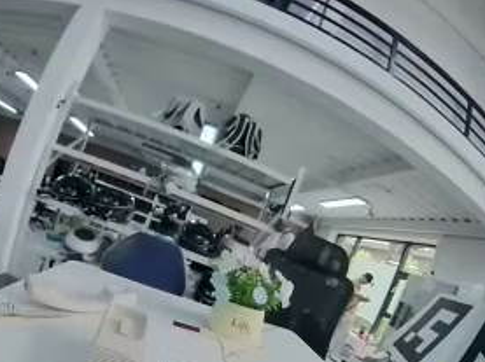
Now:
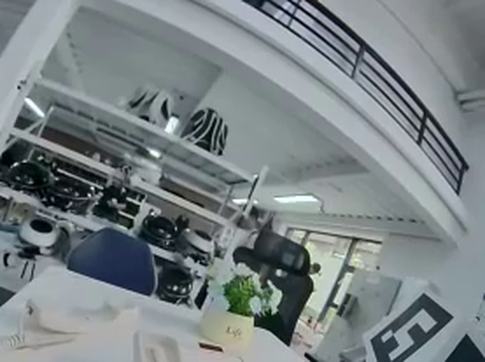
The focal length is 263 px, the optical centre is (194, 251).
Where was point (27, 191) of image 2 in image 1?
[70, 202]
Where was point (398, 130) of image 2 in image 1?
[442, 122]
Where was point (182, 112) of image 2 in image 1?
[217, 120]
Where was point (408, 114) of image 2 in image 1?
[452, 105]
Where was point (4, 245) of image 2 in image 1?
[50, 253]
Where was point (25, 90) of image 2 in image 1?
[64, 108]
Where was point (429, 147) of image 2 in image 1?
[478, 139]
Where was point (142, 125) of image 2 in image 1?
[177, 134]
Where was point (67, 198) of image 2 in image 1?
[107, 207]
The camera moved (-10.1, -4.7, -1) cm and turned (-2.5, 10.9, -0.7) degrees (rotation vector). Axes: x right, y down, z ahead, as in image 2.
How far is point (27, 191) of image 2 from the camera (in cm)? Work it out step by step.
Match in image 1: (70, 202)
Lens distortion: too large to triangulate
Depth: about 176.0 cm
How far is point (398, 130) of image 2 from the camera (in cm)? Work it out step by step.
Match in image 1: (442, 122)
Lens distortion: too large to triangulate
Depth: about 212.7 cm
